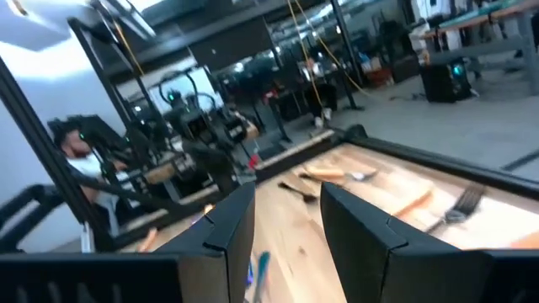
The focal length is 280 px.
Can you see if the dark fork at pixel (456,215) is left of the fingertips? Nope
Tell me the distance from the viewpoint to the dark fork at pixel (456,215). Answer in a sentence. The dark fork at pixel (456,215) has a depth from the camera of 33.3 cm.
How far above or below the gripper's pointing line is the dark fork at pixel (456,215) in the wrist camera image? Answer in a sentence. The TCP, moving up or down in the tool frame to center on the dark fork at pixel (456,215), needs to go 13.8 cm down.
